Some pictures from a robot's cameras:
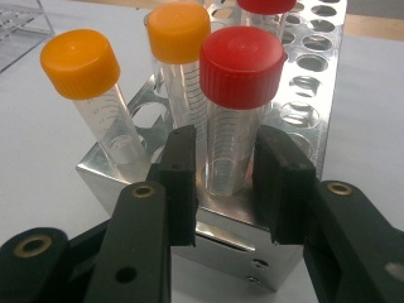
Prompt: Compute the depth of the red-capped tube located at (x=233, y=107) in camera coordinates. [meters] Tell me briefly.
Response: Maybe 0.063 m.

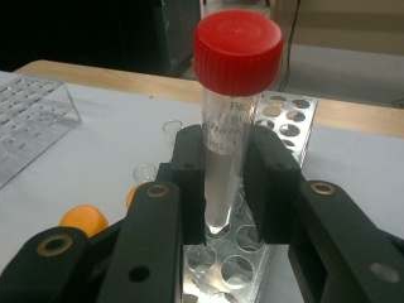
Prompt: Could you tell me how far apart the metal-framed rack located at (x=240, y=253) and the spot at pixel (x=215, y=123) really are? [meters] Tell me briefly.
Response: That's roughly 0.119 m.

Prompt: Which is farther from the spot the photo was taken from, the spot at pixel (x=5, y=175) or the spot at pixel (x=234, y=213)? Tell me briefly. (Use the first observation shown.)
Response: The spot at pixel (x=5, y=175) is the more distant one.

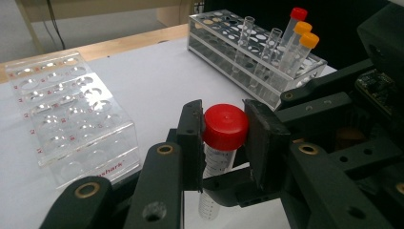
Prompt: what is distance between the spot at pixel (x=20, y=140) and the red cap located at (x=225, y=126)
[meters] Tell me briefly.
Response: I get 0.277 m.

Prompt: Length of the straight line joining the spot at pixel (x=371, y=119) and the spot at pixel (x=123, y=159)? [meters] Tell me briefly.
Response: About 0.209 m apart.

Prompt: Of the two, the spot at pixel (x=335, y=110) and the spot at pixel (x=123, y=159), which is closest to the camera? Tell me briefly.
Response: The spot at pixel (x=335, y=110) is the nearer one.

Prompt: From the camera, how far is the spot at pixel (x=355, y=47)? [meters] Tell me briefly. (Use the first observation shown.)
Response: Roughly 0.305 m from the viewpoint.

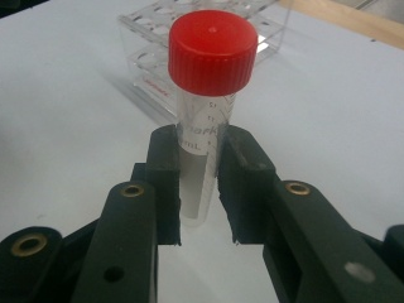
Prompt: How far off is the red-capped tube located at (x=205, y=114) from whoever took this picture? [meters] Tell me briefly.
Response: Somewhere near 0.070 m.

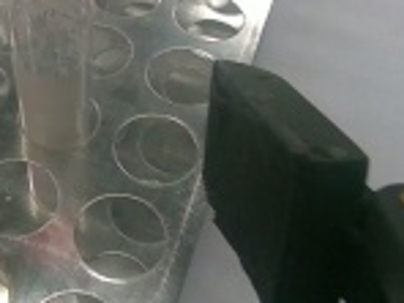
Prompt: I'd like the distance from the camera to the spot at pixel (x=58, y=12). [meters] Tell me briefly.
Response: Around 0.096 m.

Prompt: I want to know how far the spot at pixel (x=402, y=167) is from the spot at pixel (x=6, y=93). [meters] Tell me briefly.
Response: approx 0.161 m

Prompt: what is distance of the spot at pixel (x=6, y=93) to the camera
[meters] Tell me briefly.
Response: I'd estimate 0.132 m.

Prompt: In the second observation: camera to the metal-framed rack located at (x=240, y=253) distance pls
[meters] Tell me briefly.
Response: The metal-framed rack located at (x=240, y=253) sits about 0.168 m away.

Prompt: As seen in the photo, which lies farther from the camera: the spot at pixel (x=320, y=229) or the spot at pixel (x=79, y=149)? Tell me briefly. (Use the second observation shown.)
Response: The spot at pixel (x=79, y=149) sits farther back.

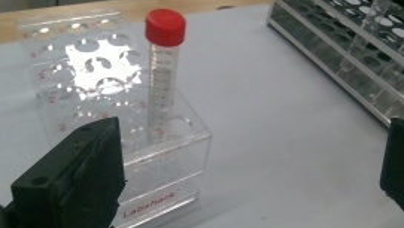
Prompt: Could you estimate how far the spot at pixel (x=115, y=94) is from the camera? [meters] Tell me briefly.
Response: Close to 0.209 m.

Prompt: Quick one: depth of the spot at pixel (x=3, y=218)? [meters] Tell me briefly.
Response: Depth: 0.062 m.

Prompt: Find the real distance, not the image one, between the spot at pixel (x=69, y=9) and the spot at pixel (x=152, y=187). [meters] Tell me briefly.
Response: 0.343 m

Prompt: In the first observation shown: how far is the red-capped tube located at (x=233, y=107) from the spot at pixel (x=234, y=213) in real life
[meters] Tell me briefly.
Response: Straight line: 0.052 m.

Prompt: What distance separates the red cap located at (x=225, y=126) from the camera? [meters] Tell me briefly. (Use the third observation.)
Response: Maybe 0.096 m.

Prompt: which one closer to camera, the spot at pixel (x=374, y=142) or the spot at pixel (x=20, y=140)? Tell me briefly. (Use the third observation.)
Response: Closer: the spot at pixel (x=374, y=142)

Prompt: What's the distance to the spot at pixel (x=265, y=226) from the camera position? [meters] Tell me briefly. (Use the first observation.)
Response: Looks like 0.099 m.

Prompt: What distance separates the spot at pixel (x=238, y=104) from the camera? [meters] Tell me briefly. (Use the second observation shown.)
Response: Approximately 0.068 m.

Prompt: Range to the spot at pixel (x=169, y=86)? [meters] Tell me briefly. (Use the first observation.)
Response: The camera is 0.100 m from the spot at pixel (x=169, y=86).

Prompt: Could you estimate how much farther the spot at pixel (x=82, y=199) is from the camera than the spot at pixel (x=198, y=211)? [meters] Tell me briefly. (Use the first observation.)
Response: That's about 0.088 m.

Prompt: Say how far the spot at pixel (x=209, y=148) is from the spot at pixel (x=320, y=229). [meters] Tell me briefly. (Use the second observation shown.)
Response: About 0.039 m.

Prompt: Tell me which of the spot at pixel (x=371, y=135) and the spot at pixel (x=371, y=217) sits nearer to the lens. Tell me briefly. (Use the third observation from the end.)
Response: The spot at pixel (x=371, y=217) is closer to the camera.

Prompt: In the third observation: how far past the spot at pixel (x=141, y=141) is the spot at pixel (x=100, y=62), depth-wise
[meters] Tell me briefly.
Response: Close to 0.115 m.

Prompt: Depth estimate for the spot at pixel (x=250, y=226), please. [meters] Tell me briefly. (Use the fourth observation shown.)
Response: Somewhere near 0.082 m.

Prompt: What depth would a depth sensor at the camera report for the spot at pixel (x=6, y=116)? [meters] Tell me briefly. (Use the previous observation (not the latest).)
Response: That's 0.130 m.

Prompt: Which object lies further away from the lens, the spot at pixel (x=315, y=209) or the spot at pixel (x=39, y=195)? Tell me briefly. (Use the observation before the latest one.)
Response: Looks like the spot at pixel (x=39, y=195).

